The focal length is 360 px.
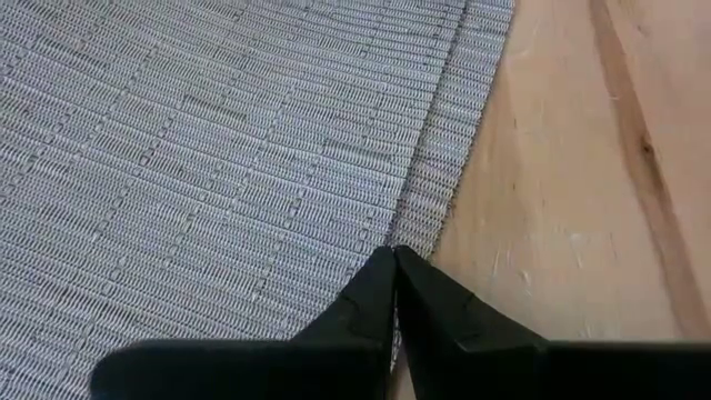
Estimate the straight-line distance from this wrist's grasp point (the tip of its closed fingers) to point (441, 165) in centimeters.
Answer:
3.5

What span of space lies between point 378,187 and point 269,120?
43 millimetres

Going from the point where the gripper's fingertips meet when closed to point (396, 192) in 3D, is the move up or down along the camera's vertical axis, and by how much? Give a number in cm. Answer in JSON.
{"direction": "up", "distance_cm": 2.2}

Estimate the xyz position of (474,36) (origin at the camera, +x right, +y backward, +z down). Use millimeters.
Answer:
(41, -126, -59)

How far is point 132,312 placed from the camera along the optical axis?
0.332 ft

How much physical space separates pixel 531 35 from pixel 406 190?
0.248 ft

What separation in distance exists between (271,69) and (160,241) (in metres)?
0.067

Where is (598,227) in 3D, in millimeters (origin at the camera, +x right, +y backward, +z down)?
(69, -103, 7)

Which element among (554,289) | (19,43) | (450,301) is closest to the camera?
(450,301)

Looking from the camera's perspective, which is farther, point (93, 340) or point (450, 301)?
point (93, 340)

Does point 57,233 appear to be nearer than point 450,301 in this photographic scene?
No

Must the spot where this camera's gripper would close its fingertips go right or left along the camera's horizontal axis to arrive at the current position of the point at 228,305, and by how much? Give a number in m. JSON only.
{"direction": "left", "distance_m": 0.047}

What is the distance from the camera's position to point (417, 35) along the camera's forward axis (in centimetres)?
12.6

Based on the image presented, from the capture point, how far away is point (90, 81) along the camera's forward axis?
12.5cm

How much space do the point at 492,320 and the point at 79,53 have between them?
15.9 cm

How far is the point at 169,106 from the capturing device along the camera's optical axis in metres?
0.122

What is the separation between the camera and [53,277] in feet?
0.342

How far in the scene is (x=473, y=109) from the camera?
11.6 centimetres

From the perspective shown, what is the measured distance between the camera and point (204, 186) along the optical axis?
0.113 meters

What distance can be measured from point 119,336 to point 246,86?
0.085 metres

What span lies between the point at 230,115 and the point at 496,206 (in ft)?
0.295

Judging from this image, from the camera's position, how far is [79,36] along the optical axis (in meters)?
0.131

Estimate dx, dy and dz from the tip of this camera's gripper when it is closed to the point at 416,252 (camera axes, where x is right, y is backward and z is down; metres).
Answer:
(0.006, 0.010, -0.005)

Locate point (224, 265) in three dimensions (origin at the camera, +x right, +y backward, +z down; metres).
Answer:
(-0.039, -0.105, 0.018)

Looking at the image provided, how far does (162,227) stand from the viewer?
10.9cm

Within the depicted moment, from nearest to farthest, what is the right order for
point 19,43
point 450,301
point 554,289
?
1. point 450,301
2. point 554,289
3. point 19,43

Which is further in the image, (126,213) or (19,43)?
(19,43)
